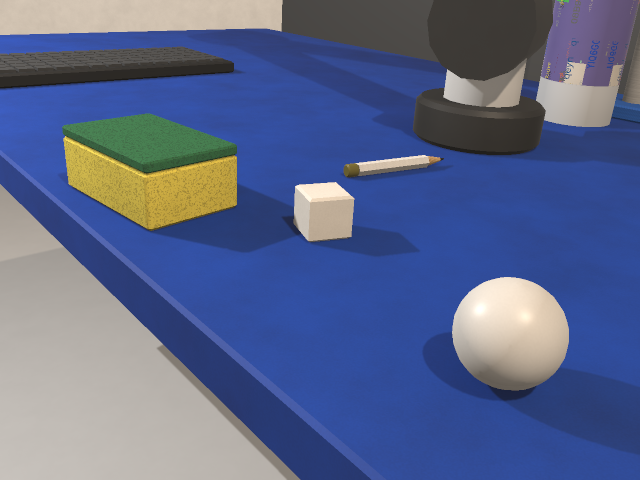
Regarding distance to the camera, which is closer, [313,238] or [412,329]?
[412,329]

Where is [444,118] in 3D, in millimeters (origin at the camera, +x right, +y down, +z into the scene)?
(101, -99, 511)

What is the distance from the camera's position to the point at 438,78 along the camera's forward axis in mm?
847

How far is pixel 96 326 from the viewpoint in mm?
1674

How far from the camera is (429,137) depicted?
52.7 cm

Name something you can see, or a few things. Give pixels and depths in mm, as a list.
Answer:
- cube (323, 211): 329 mm
- pencil (389, 165): 450 mm

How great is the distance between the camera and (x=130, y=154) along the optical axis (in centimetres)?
33.2

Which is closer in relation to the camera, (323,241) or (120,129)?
(323,241)

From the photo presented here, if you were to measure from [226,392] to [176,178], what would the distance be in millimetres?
133

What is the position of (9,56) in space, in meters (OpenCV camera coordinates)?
(-0.357, -0.211, 0.722)

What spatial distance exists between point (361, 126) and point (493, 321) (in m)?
0.392

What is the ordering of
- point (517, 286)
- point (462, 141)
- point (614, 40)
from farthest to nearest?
1. point (614, 40)
2. point (462, 141)
3. point (517, 286)

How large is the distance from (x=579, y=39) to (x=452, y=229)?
0.344 metres

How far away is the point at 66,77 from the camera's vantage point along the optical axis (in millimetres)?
677

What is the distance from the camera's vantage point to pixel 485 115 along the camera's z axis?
1.632 feet

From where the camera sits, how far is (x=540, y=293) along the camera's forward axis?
0.214 m

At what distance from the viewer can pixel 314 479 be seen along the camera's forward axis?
0.212 meters

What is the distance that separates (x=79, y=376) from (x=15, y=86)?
988 millimetres
